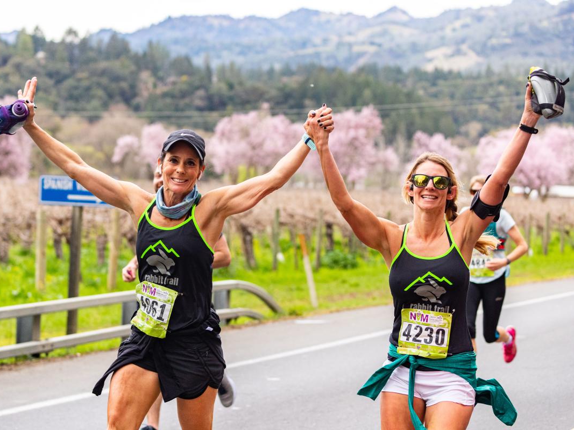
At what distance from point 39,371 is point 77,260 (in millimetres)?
2492

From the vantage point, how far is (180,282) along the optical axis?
4.34m

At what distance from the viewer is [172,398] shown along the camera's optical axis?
14.2 ft

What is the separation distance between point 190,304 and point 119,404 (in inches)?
23.8

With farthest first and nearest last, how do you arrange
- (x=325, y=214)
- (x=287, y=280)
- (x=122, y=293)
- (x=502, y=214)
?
(x=325, y=214), (x=287, y=280), (x=122, y=293), (x=502, y=214)

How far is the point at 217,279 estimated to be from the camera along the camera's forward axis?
19.4 meters

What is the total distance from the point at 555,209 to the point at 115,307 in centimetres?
2842

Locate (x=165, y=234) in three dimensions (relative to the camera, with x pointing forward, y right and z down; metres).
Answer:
(4.30, -0.61, 0.10)

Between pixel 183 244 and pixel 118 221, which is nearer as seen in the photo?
pixel 183 244

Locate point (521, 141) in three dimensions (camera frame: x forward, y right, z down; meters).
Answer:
(4.22, 1.15, -0.36)

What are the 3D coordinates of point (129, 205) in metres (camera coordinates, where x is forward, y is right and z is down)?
(4.67, -0.86, -0.05)

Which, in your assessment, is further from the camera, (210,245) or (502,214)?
(502,214)

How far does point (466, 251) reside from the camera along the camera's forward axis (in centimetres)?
446

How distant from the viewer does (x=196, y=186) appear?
473 cm

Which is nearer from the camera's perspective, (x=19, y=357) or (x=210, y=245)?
(x=210, y=245)

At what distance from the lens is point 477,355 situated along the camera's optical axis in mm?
10316

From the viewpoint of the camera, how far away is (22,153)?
190ft

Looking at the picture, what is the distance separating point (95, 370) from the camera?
9337 millimetres

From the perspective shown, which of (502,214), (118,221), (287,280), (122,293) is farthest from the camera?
(287,280)

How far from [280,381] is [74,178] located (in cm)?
471

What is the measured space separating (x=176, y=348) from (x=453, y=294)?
4.69ft

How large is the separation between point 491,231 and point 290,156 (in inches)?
179

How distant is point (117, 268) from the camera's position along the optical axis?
17.6 meters
